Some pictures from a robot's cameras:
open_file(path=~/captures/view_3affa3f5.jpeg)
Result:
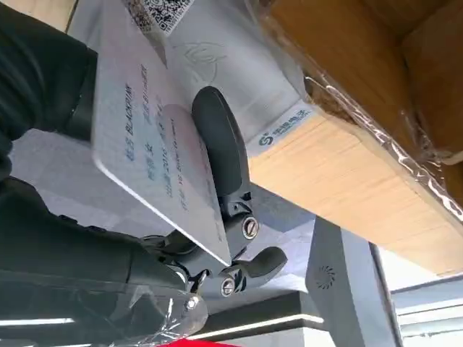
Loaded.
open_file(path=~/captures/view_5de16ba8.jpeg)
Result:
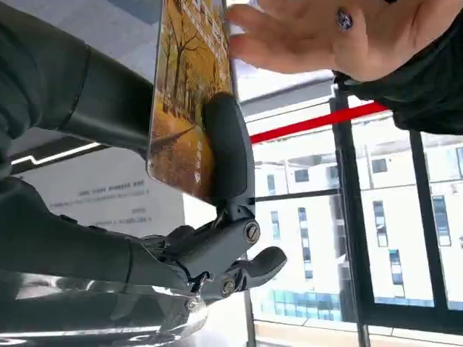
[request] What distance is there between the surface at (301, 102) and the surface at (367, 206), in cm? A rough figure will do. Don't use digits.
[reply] One hundred forty centimetres
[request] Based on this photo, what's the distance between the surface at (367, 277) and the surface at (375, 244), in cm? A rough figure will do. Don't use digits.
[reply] Thirty-five centimetres
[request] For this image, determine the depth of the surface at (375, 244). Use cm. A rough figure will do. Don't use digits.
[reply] Three hundred thirty-three centimetres
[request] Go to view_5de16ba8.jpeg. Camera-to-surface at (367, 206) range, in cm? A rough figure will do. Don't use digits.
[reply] Three hundred forty-three centimetres
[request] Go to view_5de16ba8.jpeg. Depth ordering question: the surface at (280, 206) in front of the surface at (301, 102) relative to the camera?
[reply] Nope
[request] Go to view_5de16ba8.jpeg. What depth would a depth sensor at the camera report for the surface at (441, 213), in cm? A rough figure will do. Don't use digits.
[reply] Three hundred four centimetres
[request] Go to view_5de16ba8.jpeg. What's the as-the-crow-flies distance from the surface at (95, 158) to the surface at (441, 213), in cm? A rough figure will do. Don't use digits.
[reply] Four hundred twenty centimetres
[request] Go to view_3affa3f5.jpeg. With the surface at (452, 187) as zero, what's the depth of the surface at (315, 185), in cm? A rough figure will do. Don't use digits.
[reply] Twenty centimetres
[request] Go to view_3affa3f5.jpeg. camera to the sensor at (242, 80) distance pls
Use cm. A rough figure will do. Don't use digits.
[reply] Sixteen centimetres
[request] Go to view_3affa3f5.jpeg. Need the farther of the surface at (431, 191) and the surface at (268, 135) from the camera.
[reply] The surface at (268, 135)
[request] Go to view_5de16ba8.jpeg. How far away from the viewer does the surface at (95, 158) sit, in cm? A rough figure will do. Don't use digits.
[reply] Four hundred thirty-three centimetres
